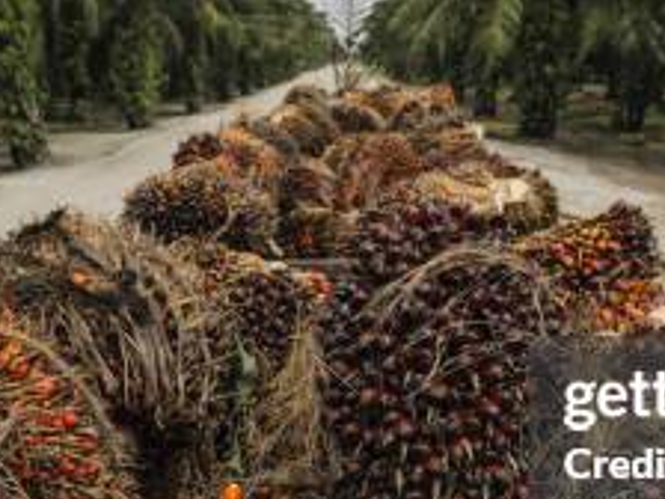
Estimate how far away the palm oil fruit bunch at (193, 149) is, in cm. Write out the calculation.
Edges: (170, 158), (222, 147)
Real size: about 31.3 cm
Size in pixels = sqrt((222 - 170)^2 + (158 - 147)^2) = 53 px
Focal length: about 1060 px
Distance = focal length * real size / size in pixels = 1060 * 31.3 / 53 = 626.0 cm
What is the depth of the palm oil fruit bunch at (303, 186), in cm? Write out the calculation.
Edges: (277, 191), (337, 191)
Real size: about 33.2 cm
Size in pixels = 337 - 277 = 60 px
Distance = focal length * real size / size in pixels = 1060 * 33.2 / 60 = 586.5 cm
